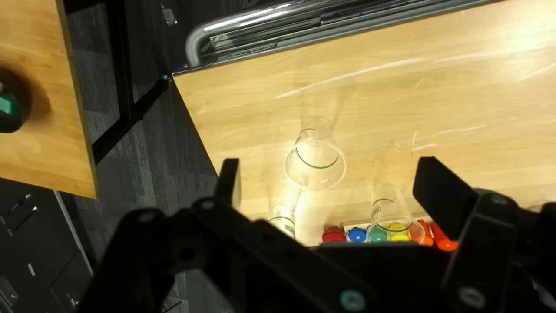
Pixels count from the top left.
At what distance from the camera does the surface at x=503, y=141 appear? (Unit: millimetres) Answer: 508
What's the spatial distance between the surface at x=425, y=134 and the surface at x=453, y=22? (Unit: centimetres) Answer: 16.9
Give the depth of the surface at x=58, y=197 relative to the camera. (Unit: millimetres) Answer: 1851
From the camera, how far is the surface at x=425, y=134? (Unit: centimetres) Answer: 51.7
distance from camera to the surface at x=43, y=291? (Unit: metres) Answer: 1.794
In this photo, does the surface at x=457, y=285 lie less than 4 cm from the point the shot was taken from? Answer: no
